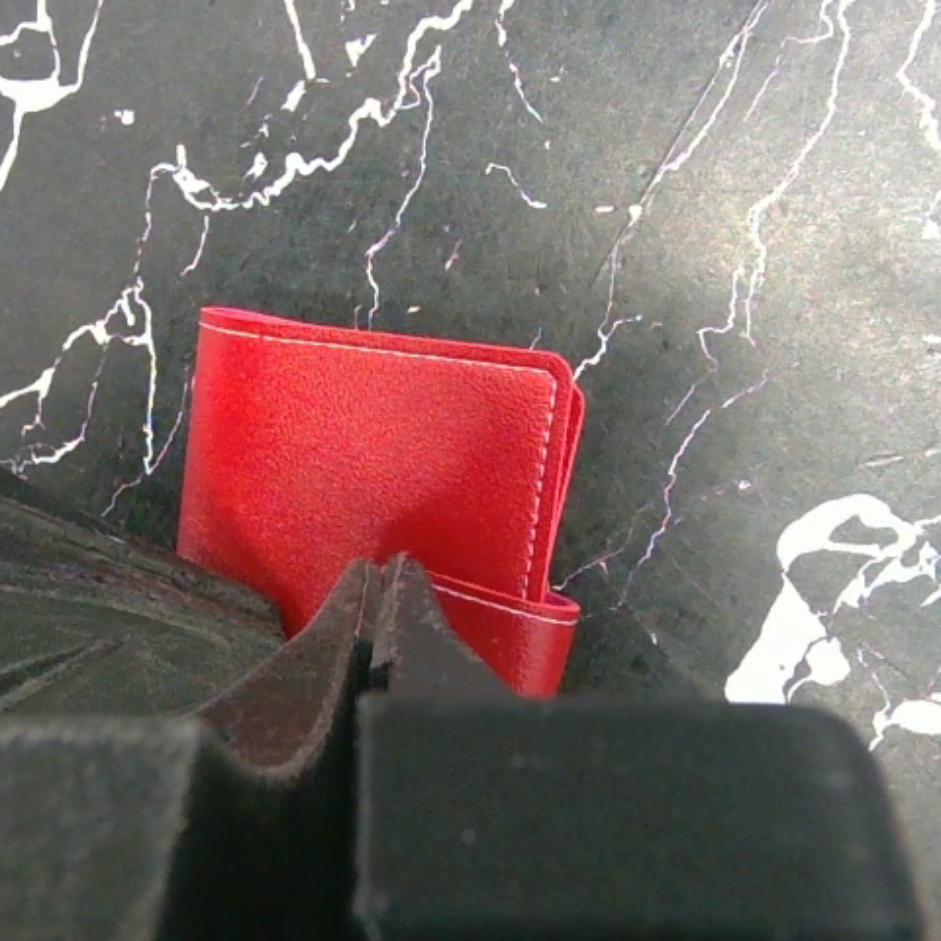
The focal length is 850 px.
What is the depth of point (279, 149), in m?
0.17
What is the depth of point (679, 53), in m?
0.14
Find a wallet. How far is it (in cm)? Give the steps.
Pixel: (381, 442)
Edges: (185, 475), (558, 526)
Size in the image = √((558 − 185)² + (526 − 475)²) = 376 px
True size ≈ 7.2 cm
Depth = focal length × true size / size in the image = 850 × 7.2 / 376 = 16.3 cm
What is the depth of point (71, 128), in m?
0.18
